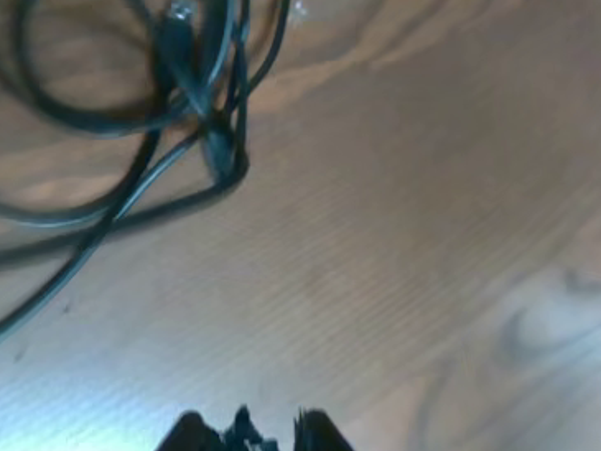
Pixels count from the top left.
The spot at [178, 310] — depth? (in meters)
0.247 m.

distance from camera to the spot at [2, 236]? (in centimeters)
21.0 cm.

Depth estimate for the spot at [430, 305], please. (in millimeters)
326 mm.

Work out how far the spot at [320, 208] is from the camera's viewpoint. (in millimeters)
289 mm.

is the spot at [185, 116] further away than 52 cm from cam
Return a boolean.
False

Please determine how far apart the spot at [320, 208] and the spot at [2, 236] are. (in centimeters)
15.5 cm.

